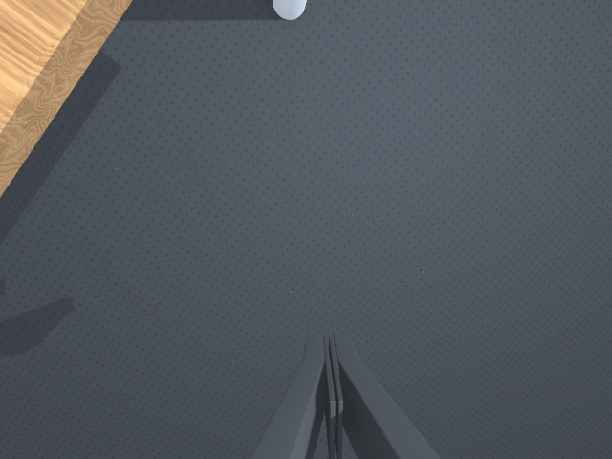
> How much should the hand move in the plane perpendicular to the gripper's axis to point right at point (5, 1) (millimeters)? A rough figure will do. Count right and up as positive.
[-121, 139]
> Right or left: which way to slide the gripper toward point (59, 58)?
left
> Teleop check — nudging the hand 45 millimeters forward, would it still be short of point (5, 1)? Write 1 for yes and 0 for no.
0
